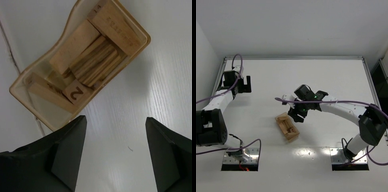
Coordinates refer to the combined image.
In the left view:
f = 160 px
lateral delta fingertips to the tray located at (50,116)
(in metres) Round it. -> Roughly 0.08 m left.
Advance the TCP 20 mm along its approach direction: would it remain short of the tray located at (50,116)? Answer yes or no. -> Yes
